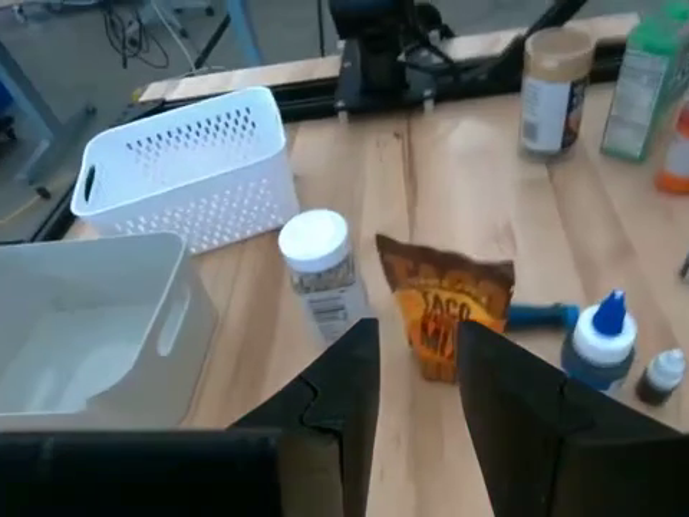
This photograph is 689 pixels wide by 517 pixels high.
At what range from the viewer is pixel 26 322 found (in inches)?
17.14

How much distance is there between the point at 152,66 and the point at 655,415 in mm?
3432

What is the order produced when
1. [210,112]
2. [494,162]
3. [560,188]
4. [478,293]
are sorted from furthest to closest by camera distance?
[210,112] → [494,162] → [560,188] → [478,293]

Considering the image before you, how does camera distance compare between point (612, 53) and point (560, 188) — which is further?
point (612, 53)

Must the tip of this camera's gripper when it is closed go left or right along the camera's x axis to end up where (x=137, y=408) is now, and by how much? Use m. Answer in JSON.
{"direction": "left", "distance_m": 0.155}

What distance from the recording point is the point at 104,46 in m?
3.511

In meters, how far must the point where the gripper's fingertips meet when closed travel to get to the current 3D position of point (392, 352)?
0.246

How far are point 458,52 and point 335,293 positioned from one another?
19.65 inches

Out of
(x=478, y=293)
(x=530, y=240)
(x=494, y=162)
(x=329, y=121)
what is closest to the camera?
(x=478, y=293)

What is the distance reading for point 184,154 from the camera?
54.0 centimetres

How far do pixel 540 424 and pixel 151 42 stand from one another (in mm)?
3921

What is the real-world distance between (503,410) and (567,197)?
1.311 feet

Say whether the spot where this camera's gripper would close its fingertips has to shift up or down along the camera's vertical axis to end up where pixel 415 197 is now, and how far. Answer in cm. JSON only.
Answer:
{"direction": "up", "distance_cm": 8.1}

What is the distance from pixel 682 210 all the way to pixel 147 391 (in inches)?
17.71

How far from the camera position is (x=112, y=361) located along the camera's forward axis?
39.9 cm

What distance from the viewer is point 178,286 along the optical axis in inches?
13.77

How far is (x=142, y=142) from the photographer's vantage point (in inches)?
20.48

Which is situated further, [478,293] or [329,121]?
[329,121]

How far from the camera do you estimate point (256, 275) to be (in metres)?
0.434

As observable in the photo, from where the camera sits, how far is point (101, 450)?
3.6 centimetres

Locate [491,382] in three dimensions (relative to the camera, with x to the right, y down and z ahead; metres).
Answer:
(0.025, 0.021, 0.078)

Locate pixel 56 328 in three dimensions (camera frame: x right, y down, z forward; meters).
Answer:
(-0.261, 0.063, 0.438)

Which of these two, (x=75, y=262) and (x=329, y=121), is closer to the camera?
(x=75, y=262)

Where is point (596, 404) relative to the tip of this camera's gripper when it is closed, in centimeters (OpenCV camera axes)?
(1.8, 0.0, -4.6)

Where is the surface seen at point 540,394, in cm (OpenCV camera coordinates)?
(2.9, 2.0, 6.6)

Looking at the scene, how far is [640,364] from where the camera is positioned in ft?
0.984

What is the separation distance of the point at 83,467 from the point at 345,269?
0.264 meters
